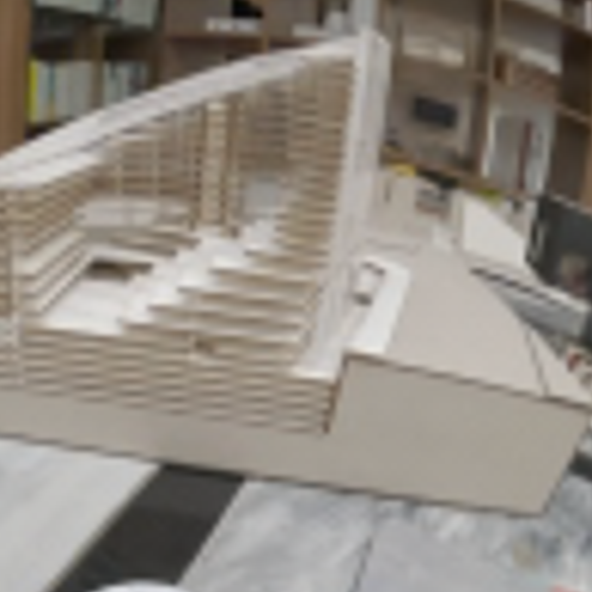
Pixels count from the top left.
Comparing pixel (x=149, y=582) and pixel (x=57, y=149), the more distant object is pixel (x=57, y=149).
In the real scene, pixel (x=253, y=418) and pixel (x=94, y=186) are separated by 8 inches, point to point.
The estimated distance from pixel (x=472, y=302) to pixel (x=57, y=149) is 13 inches.
Pixel (x=472, y=302) is at a depth of 17 inches.
The estimated depth of pixel (x=94, y=186) from the camera is 14 inches.
